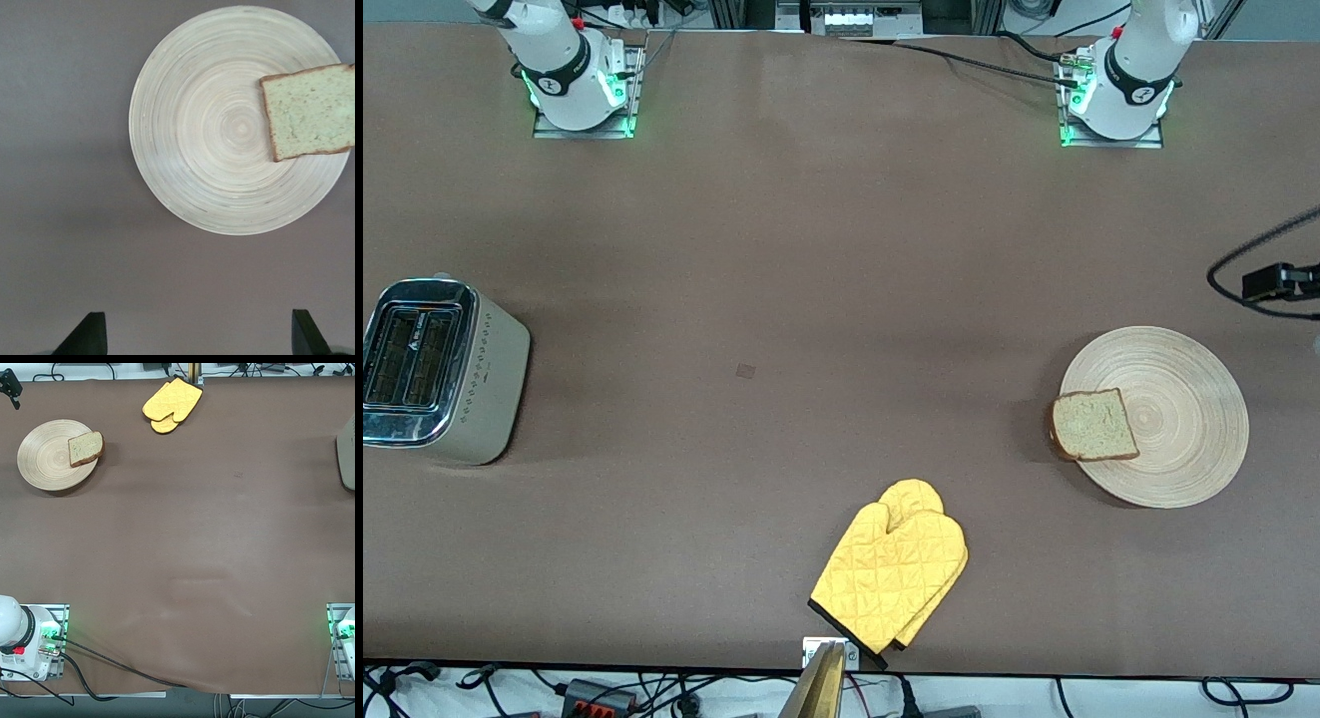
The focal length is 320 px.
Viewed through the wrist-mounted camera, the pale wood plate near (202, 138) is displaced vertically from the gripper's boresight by 0.123m up.
